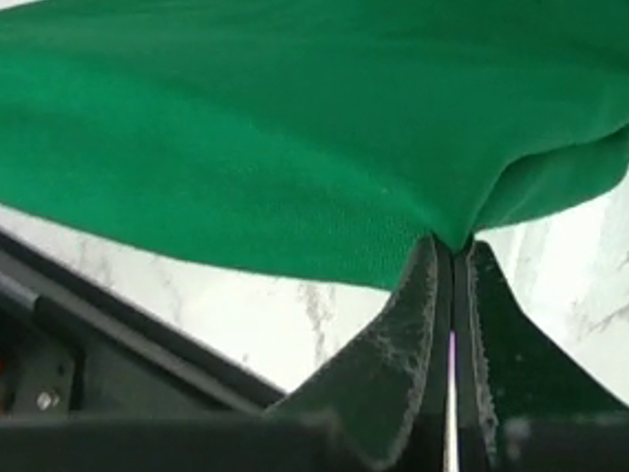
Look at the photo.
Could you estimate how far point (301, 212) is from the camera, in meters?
That's 0.170 m.
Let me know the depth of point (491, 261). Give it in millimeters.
Roughly 130 mm from the viewpoint.
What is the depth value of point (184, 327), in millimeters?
Approximately 488 mm.
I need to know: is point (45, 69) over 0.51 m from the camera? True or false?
False
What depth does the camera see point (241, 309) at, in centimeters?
Estimated at 45.7 cm.
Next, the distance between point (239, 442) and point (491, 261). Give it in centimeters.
Roughly 9.9 cm in a straight line.
